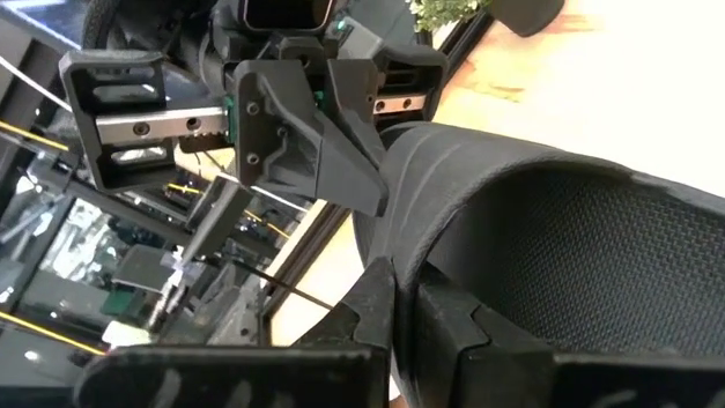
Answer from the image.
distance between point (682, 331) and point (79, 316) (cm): 405
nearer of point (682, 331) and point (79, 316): point (682, 331)
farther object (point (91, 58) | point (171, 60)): point (171, 60)
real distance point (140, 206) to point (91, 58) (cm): 109
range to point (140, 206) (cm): 107
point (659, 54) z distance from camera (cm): 32
